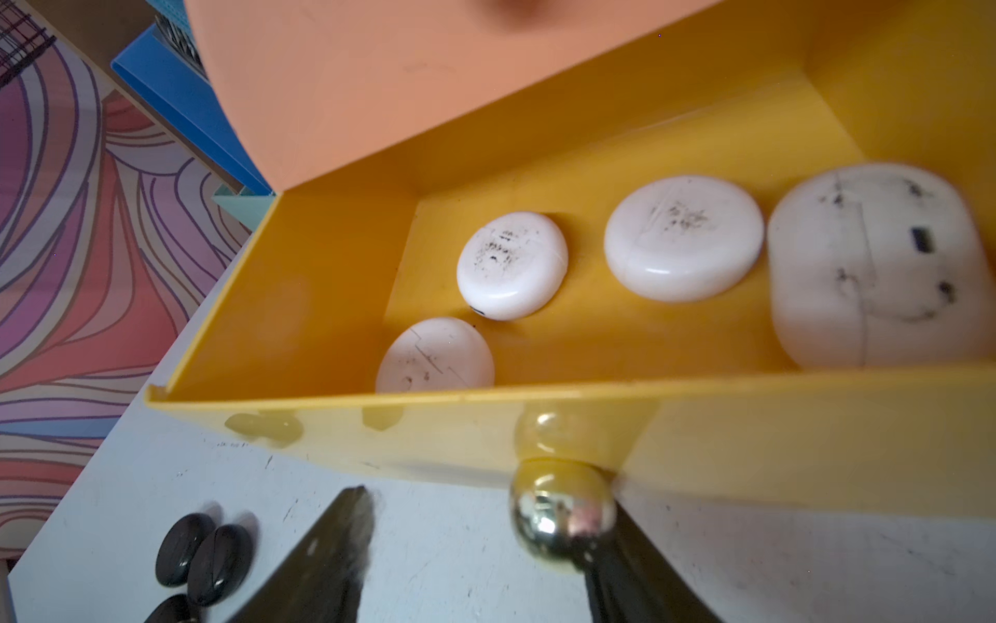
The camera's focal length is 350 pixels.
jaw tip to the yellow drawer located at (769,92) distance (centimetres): 17.8
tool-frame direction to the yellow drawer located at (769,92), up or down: up
